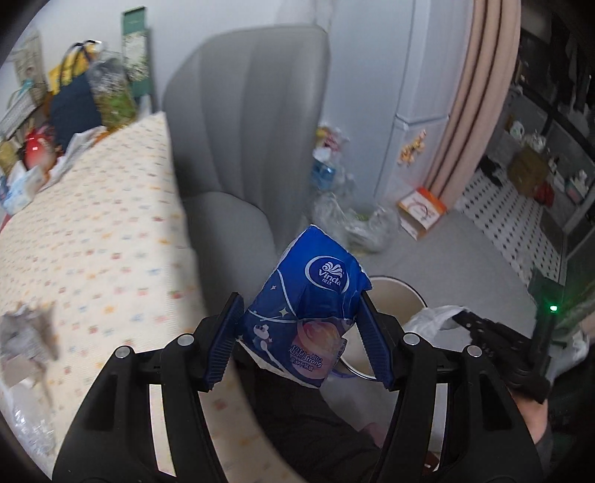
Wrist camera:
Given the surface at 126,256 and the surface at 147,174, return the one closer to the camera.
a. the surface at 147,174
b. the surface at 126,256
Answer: b
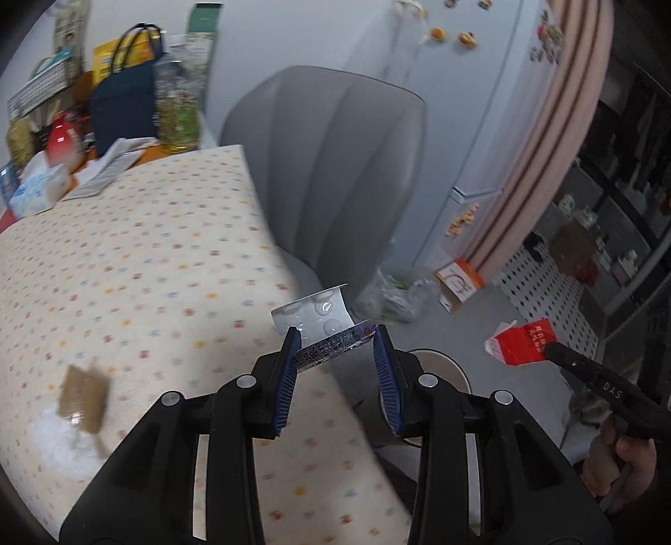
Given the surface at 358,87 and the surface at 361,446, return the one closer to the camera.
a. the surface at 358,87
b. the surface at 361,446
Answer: b
